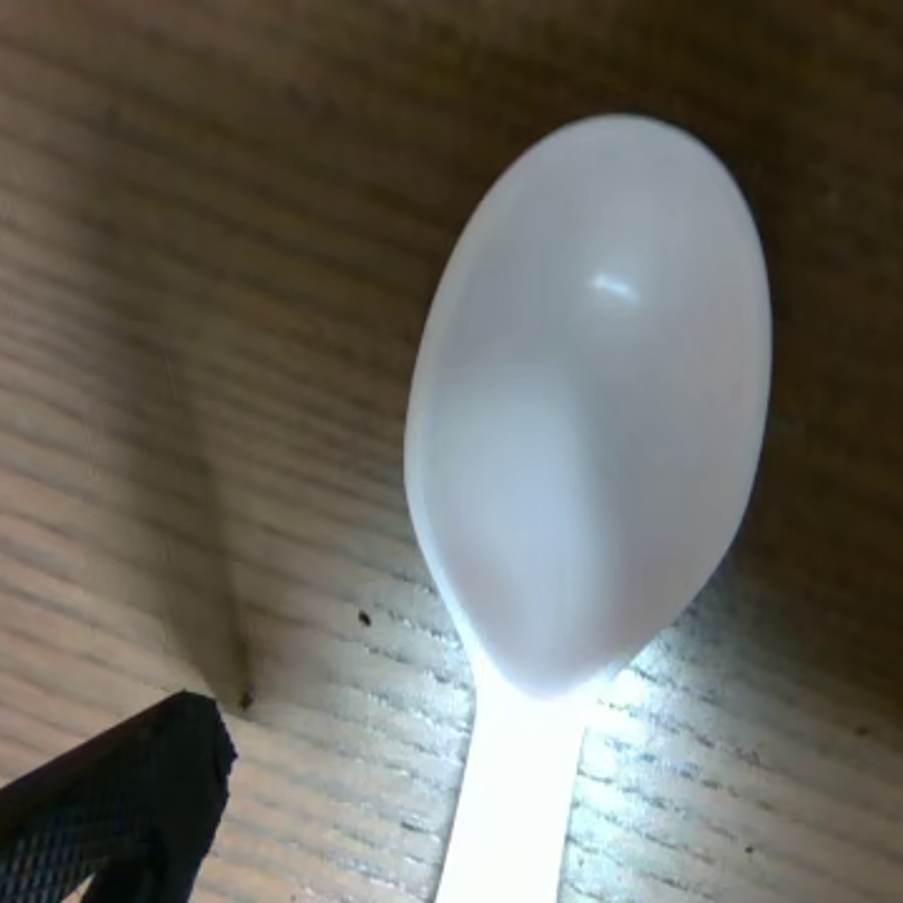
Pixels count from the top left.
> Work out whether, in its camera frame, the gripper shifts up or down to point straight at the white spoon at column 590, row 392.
up
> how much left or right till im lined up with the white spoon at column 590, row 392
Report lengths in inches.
right by 0.1 inches
